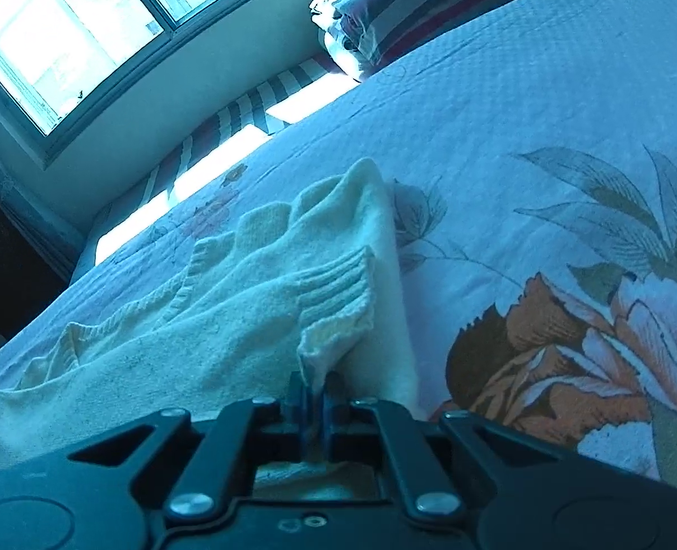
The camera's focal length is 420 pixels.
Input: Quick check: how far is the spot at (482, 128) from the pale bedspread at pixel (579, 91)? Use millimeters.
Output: 65 mm
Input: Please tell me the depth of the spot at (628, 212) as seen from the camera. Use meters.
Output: 0.139 m
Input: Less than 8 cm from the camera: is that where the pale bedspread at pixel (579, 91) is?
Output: no
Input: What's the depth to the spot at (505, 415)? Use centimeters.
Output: 12.1 cm
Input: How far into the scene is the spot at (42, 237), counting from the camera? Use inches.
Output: 63.3 in
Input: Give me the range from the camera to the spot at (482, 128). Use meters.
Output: 0.219 m
